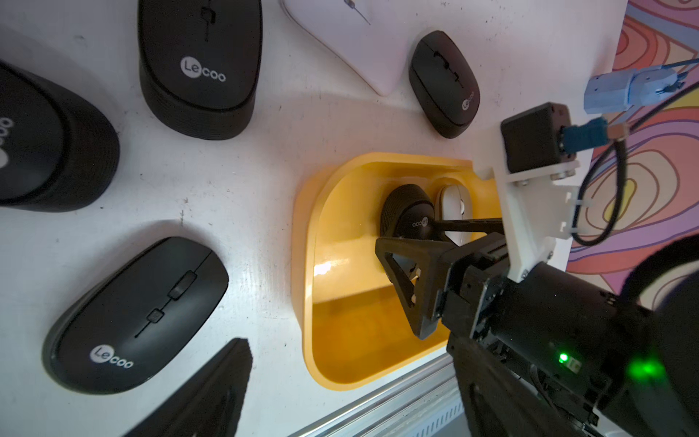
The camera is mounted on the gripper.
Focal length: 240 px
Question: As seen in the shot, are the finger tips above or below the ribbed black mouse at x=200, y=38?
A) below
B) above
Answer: A) below

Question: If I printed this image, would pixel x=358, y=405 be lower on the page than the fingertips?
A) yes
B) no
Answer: A) yes

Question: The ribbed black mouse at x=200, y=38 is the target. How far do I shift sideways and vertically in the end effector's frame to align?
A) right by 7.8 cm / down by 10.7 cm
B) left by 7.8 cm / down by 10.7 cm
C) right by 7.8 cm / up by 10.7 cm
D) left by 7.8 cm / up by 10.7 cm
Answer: D) left by 7.8 cm / up by 10.7 cm

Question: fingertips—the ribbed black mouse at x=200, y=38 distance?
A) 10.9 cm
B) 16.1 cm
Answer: B) 16.1 cm

